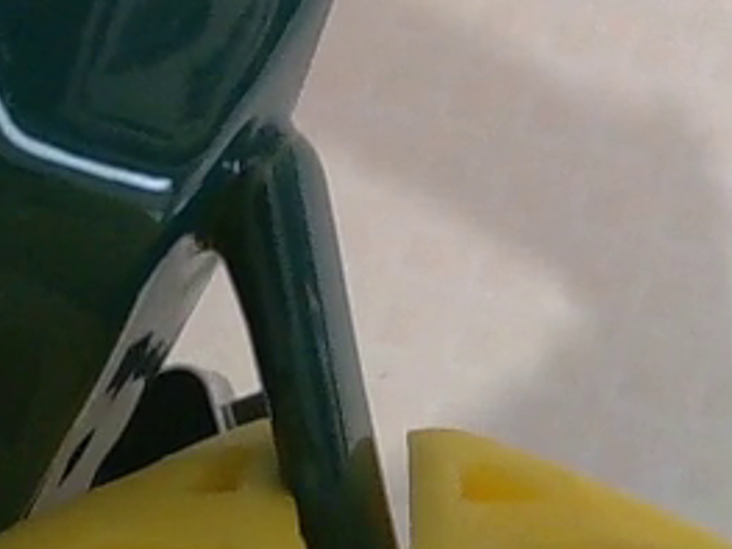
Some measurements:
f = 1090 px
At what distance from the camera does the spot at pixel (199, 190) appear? 79 mm.
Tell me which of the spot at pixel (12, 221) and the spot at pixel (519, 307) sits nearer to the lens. The spot at pixel (12, 221).
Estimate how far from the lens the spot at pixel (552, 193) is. 673 mm.
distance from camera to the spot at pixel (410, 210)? 689 mm.
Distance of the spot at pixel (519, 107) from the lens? 676 mm.
